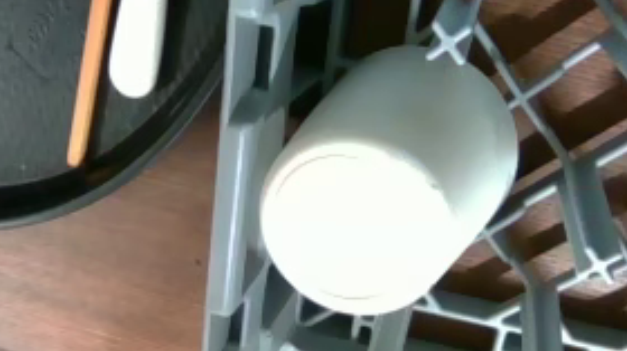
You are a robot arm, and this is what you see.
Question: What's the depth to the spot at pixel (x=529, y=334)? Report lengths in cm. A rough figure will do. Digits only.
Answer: 27

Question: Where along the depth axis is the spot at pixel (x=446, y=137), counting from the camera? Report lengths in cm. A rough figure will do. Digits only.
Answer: 21

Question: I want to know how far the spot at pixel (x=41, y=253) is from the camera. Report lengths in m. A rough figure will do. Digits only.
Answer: 0.37

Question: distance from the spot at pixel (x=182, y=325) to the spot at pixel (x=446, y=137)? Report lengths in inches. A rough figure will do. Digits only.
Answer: 8

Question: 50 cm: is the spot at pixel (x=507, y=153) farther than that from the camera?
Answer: no

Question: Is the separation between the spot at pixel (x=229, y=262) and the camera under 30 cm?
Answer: yes

